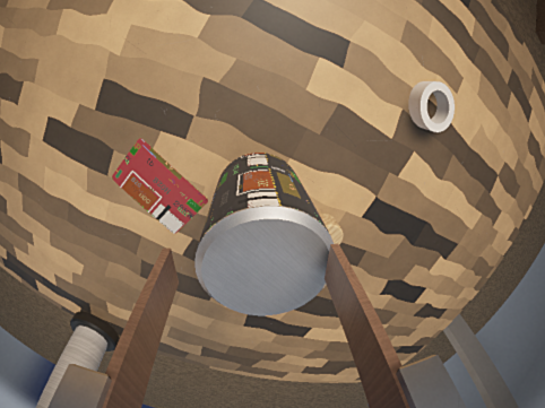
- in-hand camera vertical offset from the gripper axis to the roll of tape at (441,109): 8.4 cm up
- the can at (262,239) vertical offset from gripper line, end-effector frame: 1.4 cm up
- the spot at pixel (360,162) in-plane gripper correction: 10.2 cm right / 2.3 cm up
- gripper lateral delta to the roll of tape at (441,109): 19.0 cm right
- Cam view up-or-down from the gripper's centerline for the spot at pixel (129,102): up
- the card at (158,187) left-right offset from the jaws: 8.4 cm left
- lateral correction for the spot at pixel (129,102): left
